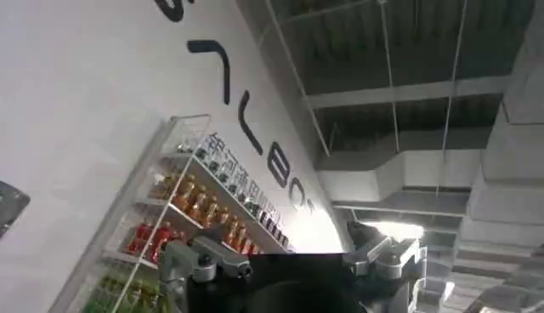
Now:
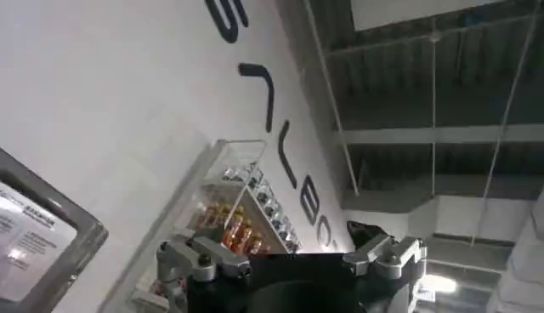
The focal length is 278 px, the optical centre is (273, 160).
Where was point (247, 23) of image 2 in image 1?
out of view
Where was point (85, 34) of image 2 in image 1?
out of view
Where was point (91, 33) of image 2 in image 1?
out of view
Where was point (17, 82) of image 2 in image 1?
out of view
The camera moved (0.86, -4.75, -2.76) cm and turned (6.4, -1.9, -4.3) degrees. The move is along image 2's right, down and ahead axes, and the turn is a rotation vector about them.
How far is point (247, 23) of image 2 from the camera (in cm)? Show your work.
Match in image 1: out of view, so can't triangulate
Estimated depth ~ 191.2 cm
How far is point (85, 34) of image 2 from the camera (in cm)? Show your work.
Match in image 1: out of view, so can't triangulate
Estimated depth ~ 102.7 cm
